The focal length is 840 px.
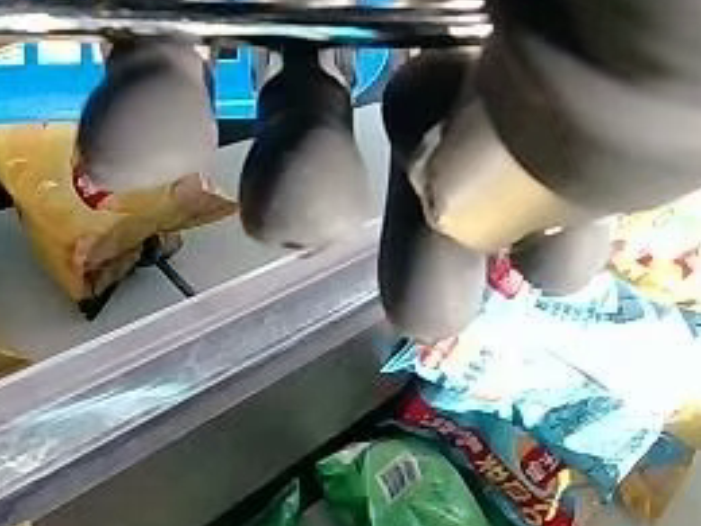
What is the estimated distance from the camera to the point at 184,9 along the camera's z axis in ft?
0.37

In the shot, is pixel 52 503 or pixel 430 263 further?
pixel 52 503

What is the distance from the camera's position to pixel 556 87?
0.07 metres

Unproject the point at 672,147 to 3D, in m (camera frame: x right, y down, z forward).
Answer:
(0.026, -0.009, 0.070)

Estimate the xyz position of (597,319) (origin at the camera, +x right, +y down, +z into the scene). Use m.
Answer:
(0.150, 0.035, 0.524)

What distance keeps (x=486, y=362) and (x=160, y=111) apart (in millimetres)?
448

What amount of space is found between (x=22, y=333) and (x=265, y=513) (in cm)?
23.6

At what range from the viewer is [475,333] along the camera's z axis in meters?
0.53

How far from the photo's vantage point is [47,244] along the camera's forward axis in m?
0.61

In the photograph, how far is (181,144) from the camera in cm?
11.1

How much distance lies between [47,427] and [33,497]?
0.081 ft

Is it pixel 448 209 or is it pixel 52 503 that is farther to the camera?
pixel 52 503

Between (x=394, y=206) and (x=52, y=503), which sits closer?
(x=394, y=206)

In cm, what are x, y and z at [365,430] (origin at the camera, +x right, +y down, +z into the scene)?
(1.0, 11.9, 59.6)

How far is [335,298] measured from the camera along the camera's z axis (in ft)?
1.41

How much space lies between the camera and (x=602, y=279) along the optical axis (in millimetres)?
543

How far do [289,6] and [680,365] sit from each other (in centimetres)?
47.4

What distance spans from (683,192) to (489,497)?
573 mm

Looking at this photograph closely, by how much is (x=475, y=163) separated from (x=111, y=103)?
48 millimetres

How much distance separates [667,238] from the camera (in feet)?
2.26

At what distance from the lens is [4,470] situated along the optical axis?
0.29 m
